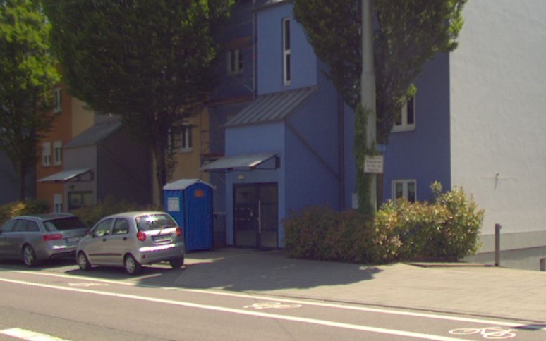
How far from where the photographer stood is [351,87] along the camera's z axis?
19164mm

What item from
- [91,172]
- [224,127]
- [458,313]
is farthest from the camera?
[91,172]

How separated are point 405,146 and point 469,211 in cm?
285

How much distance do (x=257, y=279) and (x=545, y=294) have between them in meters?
6.55

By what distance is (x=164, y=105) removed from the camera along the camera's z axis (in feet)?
79.8

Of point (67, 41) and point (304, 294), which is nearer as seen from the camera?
point (304, 294)

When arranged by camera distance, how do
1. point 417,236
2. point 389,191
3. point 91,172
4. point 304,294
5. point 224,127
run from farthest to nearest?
point 91,172, point 224,127, point 389,191, point 417,236, point 304,294

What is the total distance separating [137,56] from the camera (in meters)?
24.1

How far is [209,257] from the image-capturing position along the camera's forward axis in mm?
21214

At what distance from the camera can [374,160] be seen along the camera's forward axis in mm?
17561

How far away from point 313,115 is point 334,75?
3041mm

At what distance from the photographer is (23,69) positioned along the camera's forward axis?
32.2 m

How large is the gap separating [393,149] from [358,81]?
3424 mm

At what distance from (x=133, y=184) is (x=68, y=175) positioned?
2.89m

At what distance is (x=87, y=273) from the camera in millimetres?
19304

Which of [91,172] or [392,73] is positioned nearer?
[392,73]

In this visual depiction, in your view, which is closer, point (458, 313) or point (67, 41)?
point (458, 313)

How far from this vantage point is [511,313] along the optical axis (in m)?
10.1

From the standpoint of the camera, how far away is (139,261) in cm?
1736

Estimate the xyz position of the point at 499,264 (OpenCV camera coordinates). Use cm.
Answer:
(617, 248, 1858)

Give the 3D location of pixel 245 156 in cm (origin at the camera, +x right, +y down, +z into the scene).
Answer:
(-81, -44, 2272)

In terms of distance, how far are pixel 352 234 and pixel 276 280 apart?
2765mm

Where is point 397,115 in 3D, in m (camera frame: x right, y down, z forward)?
(3.41, -1.46, 18.94)
